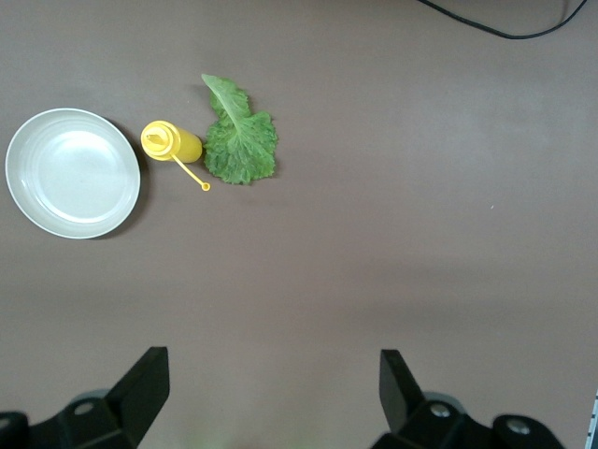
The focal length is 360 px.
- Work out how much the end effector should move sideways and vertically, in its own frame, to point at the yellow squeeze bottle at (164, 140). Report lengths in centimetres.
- left 14.9 centimetres and up 12.9 centimetres
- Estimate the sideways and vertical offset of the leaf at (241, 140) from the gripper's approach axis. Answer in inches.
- left 3.1 inches and up 5.7 inches
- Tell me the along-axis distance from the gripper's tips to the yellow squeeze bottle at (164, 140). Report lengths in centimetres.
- 28.3 centimetres
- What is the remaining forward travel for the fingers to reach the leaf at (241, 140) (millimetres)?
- 417 millimetres
